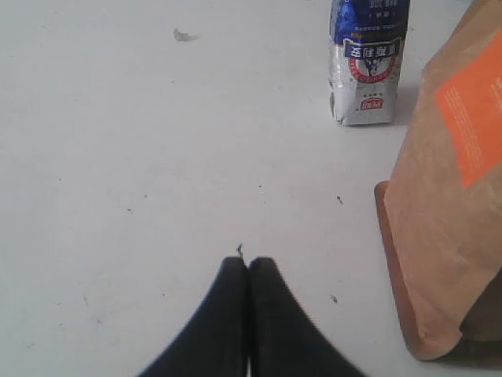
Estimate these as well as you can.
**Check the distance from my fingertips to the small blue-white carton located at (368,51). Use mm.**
about 254 millimetres

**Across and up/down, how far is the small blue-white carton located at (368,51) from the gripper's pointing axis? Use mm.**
right: 86 millimetres; up: 29 millimetres

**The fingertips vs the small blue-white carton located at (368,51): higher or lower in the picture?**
lower

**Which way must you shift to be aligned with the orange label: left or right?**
right

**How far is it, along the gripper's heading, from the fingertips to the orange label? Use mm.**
about 82 millimetres

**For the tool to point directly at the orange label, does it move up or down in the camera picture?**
up

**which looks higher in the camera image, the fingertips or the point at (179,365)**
the fingertips

